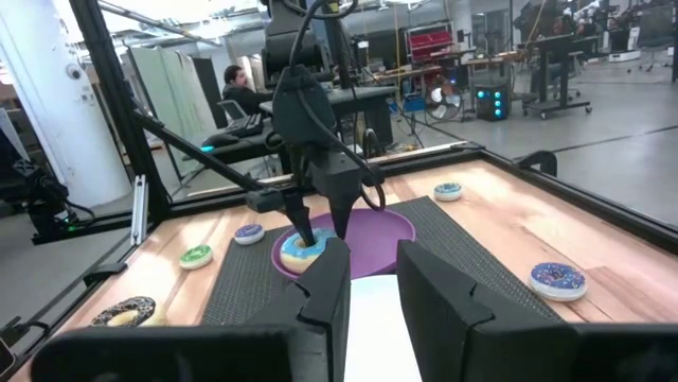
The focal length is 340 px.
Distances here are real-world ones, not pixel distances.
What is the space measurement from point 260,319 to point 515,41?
4504 mm

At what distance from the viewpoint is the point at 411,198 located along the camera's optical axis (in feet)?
2.09

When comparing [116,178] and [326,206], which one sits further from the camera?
[116,178]

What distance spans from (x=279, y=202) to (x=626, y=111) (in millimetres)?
4244

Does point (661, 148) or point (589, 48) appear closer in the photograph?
point (661, 148)

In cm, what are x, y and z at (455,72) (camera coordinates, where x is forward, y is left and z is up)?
(379.1, -126.2, 136.1)

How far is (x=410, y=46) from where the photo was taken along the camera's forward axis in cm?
360.0

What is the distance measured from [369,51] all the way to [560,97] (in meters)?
2.18

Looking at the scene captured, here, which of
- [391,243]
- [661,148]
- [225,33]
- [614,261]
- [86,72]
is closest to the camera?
[614,261]

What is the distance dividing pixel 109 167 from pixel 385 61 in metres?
2.93

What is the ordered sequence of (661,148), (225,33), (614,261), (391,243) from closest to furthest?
(614,261), (391,243), (661,148), (225,33)

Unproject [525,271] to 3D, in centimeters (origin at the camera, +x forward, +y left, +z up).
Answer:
(38.3, -20.7, -8.3)

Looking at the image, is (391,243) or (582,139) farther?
(582,139)

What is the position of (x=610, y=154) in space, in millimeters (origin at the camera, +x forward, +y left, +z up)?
(2712, -2142, 334)

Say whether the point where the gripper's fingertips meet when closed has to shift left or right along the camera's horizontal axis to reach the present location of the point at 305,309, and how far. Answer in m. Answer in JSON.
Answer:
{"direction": "left", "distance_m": 0.017}

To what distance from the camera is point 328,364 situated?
60mm

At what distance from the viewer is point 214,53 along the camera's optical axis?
3.70m

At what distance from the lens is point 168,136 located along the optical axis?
2.337ft

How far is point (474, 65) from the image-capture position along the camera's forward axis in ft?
12.21

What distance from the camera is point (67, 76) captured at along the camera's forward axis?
2.94 m

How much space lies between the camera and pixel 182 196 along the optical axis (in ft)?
2.72

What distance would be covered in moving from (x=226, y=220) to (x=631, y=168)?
2882mm

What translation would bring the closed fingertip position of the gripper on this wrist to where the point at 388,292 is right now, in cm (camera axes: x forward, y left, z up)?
(26.1, -4.1, -8.4)

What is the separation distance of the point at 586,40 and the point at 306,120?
453.5 cm

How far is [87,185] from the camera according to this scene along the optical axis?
3.15 metres

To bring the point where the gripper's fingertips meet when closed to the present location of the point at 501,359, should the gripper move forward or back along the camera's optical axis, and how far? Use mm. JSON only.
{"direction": "back", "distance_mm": 59}

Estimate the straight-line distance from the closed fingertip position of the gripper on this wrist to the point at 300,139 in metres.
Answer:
0.26
